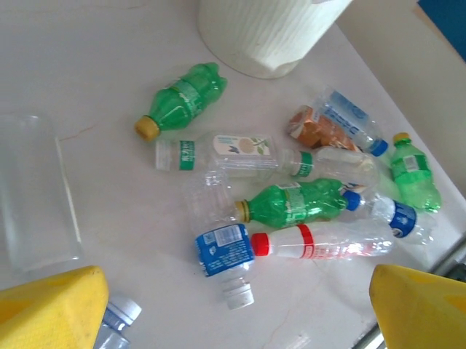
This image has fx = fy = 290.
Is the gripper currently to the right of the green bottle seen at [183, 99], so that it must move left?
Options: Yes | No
Yes

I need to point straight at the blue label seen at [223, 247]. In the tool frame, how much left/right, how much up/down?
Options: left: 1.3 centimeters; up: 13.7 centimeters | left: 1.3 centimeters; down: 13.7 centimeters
left: 1.3 centimeters; down: 13.7 centimeters

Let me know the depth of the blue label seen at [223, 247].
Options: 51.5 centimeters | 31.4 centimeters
31.4 centimeters

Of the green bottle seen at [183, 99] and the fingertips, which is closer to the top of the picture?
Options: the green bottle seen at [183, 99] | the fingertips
the green bottle seen at [183, 99]

